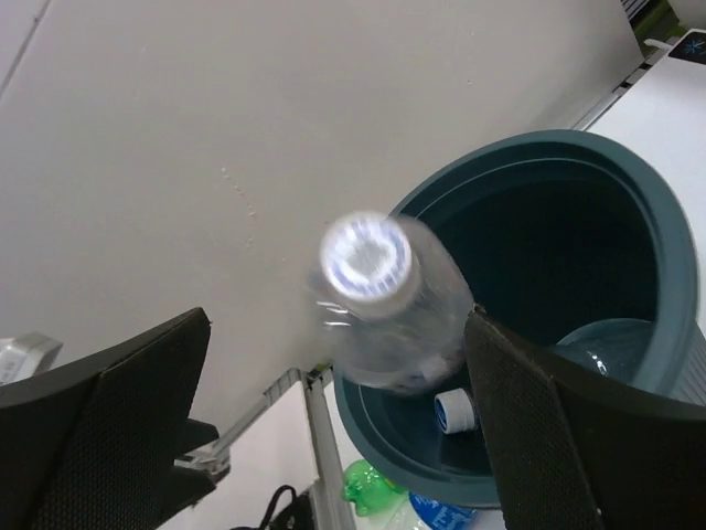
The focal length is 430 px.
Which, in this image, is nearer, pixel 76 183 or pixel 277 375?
pixel 76 183

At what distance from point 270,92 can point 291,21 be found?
78 mm

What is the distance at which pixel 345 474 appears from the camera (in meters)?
0.54

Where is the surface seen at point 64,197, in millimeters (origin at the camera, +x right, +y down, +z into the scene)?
(-343, -89, 507)

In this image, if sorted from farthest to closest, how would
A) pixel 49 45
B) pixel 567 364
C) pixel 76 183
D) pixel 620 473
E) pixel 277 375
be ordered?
pixel 277 375 > pixel 76 183 > pixel 49 45 > pixel 567 364 > pixel 620 473

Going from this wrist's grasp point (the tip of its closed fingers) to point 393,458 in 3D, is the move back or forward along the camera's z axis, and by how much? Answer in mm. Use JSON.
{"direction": "forward", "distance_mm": 97}

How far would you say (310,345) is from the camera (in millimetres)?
784

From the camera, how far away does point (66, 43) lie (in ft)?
1.37

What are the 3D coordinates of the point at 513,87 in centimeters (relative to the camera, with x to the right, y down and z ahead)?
(21.4, -24.5, 57.2)

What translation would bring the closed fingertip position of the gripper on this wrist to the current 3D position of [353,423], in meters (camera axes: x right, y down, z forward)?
(0.006, 0.081, 0.128)

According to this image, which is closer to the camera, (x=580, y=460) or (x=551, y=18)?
(x=580, y=460)

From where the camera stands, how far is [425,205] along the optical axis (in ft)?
1.13

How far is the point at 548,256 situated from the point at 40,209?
22.07 inches

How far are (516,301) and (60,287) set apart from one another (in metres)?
0.58

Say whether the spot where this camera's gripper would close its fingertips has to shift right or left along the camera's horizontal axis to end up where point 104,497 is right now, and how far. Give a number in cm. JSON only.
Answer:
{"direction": "left", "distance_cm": 4.7}

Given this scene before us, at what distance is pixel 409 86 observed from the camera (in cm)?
53.6

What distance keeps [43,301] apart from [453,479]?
1.990ft

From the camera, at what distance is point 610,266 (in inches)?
12.98

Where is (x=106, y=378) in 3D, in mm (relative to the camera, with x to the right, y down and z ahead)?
(-53, 23, 91)

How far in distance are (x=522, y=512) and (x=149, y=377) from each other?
9.7 cm

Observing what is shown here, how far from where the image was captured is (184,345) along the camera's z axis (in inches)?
5.20

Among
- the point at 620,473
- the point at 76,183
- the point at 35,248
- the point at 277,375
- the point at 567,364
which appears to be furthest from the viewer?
the point at 277,375

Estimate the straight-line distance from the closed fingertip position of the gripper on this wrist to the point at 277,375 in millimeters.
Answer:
701

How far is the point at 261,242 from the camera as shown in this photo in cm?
62.1

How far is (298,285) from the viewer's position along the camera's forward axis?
689mm

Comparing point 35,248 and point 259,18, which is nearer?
point 259,18

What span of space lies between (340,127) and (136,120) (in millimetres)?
236
